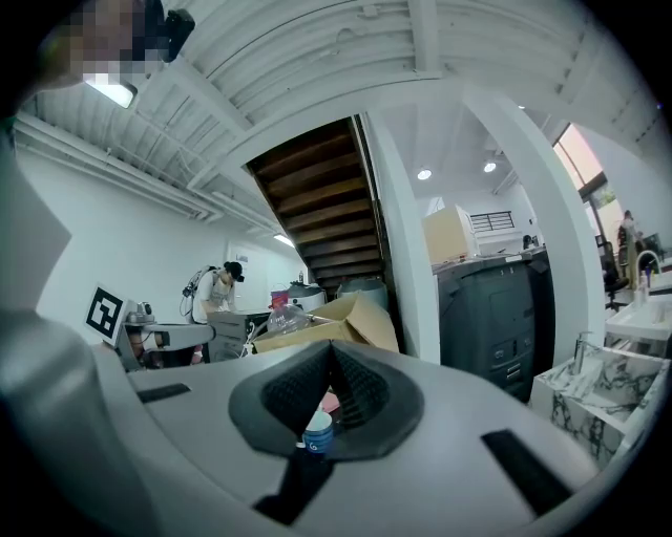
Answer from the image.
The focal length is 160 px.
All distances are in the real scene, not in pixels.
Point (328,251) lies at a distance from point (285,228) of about 72 cm.
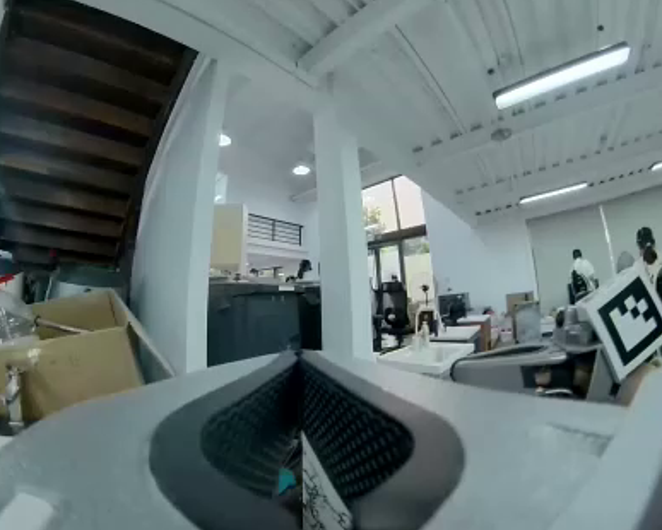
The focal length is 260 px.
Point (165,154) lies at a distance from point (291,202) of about 571 cm.
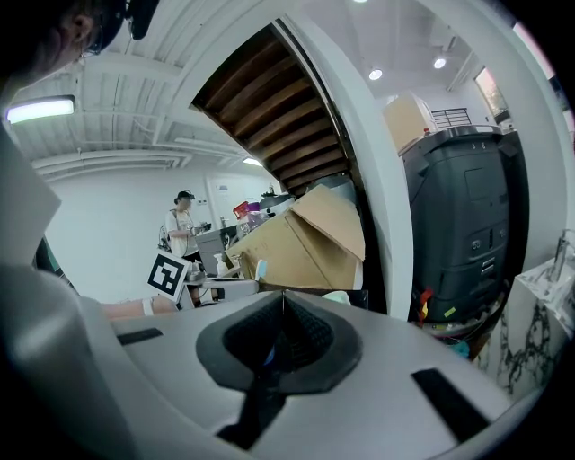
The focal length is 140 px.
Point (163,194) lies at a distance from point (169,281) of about 276 cm.
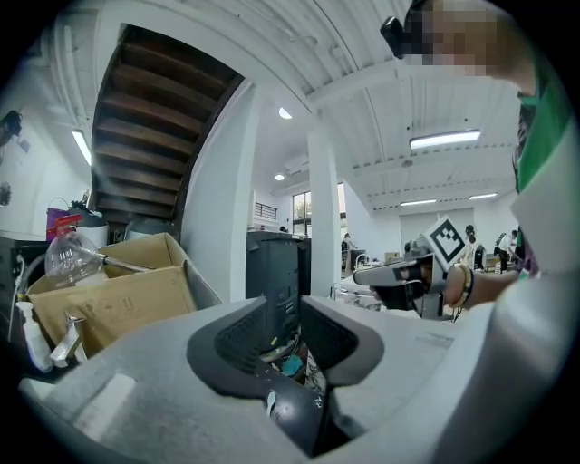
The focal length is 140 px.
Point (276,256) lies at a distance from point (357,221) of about 549 cm.
